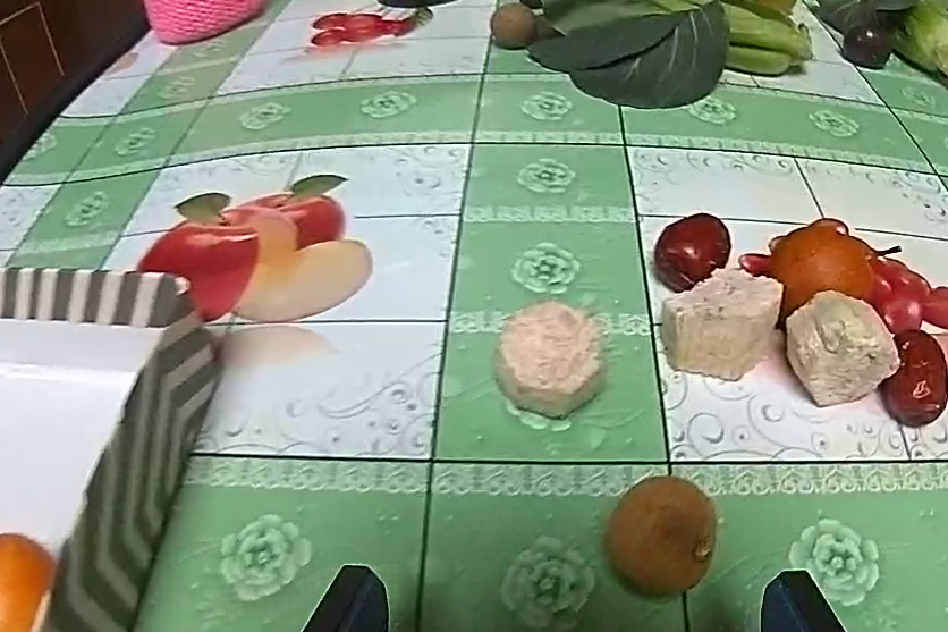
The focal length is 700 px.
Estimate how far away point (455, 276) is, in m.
0.211
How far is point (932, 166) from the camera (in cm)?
26.7
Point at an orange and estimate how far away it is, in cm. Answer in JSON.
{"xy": [3, 576], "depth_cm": 10.6}
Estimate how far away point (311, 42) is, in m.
0.321
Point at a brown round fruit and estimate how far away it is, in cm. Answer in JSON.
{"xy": [666, 525], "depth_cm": 14.1}
